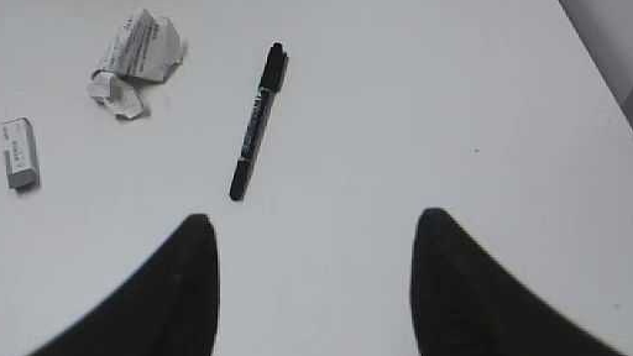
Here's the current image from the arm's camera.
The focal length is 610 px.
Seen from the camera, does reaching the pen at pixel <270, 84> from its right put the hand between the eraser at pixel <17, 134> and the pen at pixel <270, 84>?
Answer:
No.
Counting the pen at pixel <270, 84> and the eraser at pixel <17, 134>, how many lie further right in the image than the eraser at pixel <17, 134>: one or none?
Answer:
One.
